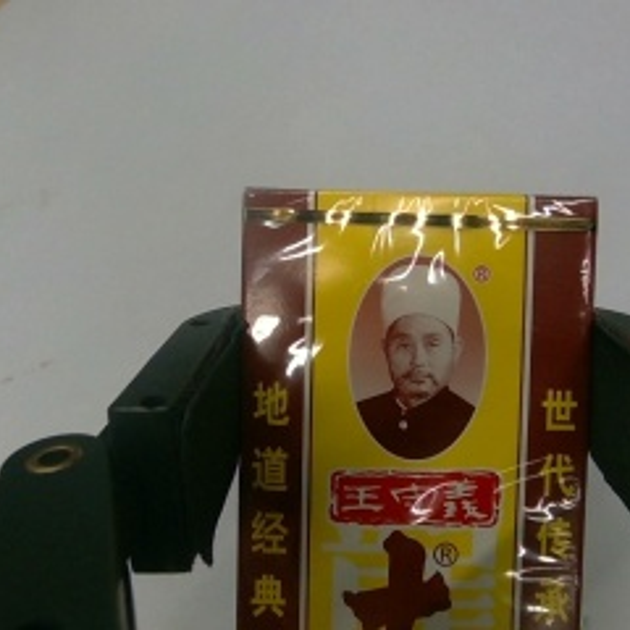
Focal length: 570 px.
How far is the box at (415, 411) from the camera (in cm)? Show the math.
Real span ≈ 5.4 cm
Endpoints: (245, 408), (586, 416)
Span in pixels = √((586 - 245)² + (416 - 408)²) = 341 px
Depth = focal length × real span / span in pixels = 570 × 5.4 / 341 = 9.0 cm
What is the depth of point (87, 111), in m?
0.230
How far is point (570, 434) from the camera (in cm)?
9.1
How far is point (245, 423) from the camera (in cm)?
9.1
